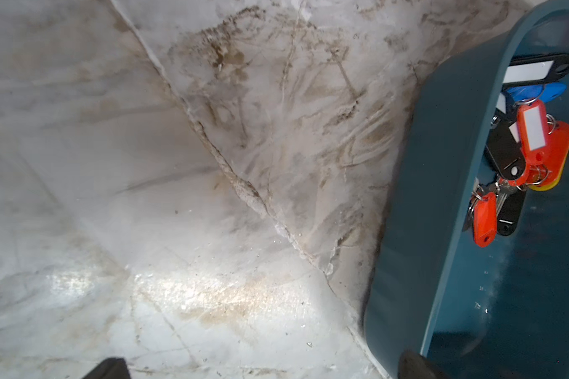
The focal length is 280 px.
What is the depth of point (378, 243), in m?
0.21
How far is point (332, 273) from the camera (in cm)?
20.6
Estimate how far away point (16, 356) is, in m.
0.15
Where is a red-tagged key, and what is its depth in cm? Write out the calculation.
Location: (486, 205)
Edge pixels: (485, 194), (485, 246)
Span in the image = 246 − 194 = 52 px
Real span ≈ 4.4 cm
Distance = focal length × real span ÷ span in the image = 280 × 4.4 ÷ 52 = 23.7 cm
